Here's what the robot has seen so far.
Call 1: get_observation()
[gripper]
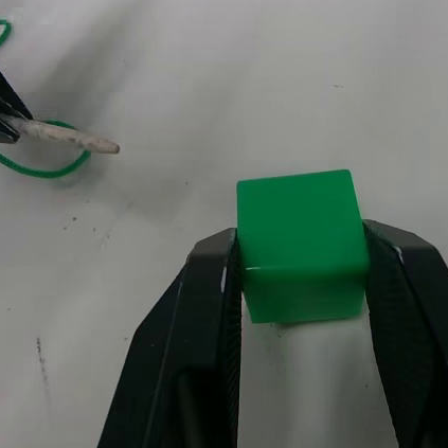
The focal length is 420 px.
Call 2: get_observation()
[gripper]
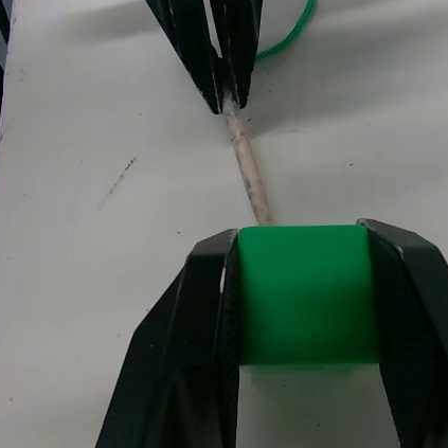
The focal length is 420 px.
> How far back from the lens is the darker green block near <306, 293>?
8.3cm
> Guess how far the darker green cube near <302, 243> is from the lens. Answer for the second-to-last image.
8.9cm
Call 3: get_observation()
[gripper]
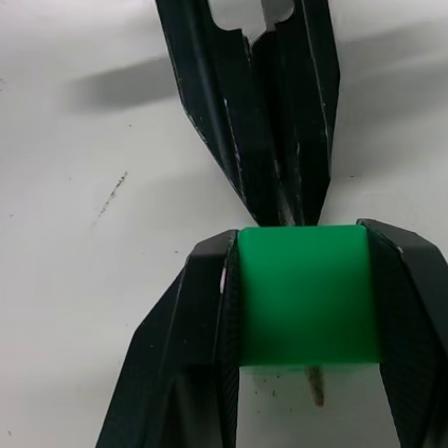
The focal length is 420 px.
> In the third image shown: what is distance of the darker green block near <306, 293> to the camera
8.3cm
